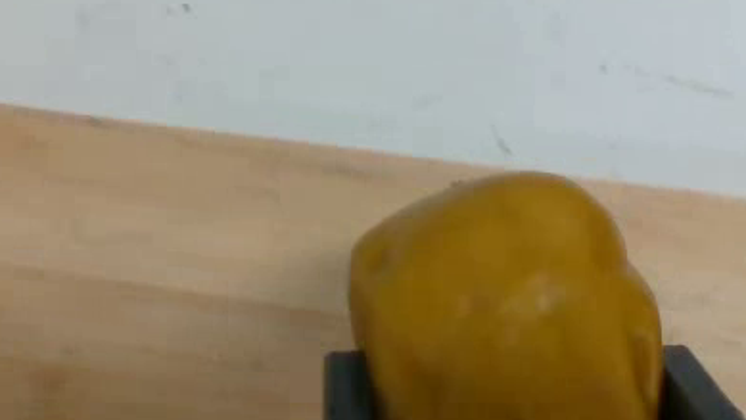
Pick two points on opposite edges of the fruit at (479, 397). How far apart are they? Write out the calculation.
Physical span ≈ 4.3 cm
Endpoints: (380, 413), (661, 369)
Span in the image = sqrt((661 - 380)^2 + (413 - 369)^2) = 284 px
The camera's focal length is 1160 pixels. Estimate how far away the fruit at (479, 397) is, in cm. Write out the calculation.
Distance from the camera = focal length * physical span / span in the image = 1160 * 4.3 / 284 = 17.6 cm
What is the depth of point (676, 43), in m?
0.330
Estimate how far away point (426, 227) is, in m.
0.189
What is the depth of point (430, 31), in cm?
33.9
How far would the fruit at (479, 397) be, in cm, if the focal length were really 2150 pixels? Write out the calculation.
Distance from the camera = focal length * physical span / span in the image = 2150 * 4.3 / 284 = 32.6 cm
